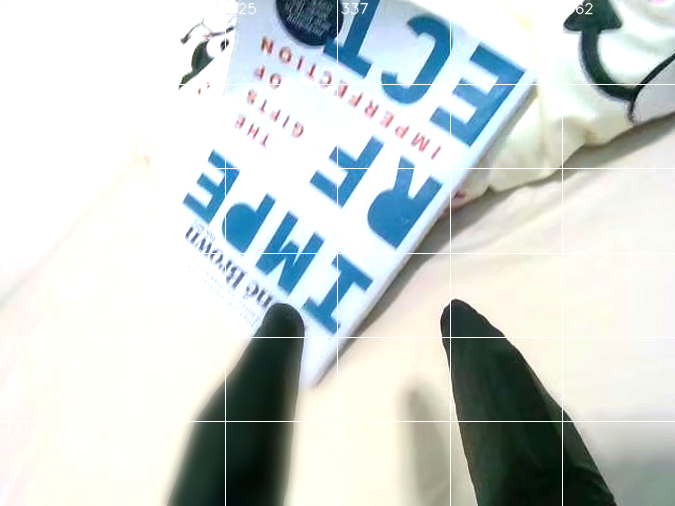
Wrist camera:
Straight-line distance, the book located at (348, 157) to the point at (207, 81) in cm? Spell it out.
Thirty-eight centimetres.
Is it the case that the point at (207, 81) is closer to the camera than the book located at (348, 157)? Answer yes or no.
No.
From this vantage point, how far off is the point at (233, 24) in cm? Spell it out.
Sixty-five centimetres.
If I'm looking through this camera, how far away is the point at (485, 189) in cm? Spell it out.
Twenty-two centimetres.
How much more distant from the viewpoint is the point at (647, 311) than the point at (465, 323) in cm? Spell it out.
Six centimetres.
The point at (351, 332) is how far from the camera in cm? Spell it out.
Twenty-four centimetres.
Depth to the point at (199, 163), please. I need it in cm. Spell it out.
Twenty-seven centimetres.
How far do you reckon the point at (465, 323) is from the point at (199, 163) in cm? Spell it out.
Twenty-two centimetres.
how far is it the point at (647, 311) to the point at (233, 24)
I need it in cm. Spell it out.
Sixty-eight centimetres.
